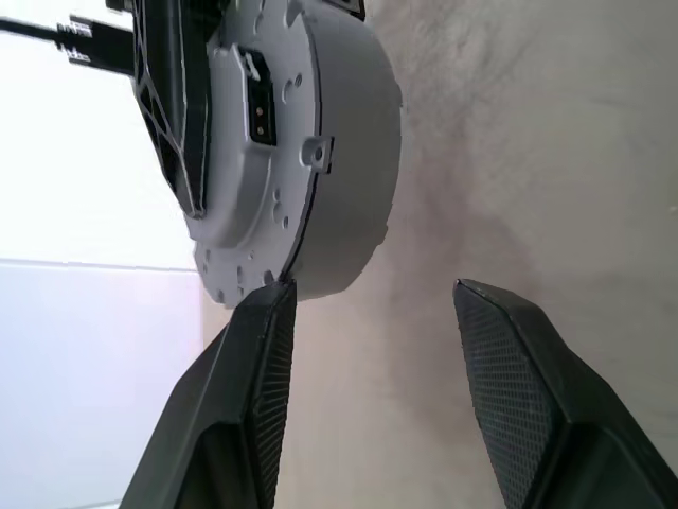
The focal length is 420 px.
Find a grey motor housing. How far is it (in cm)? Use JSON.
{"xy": [298, 209], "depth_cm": 9.3}
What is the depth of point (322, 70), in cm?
8.9
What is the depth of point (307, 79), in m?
0.088
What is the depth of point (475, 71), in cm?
18.4
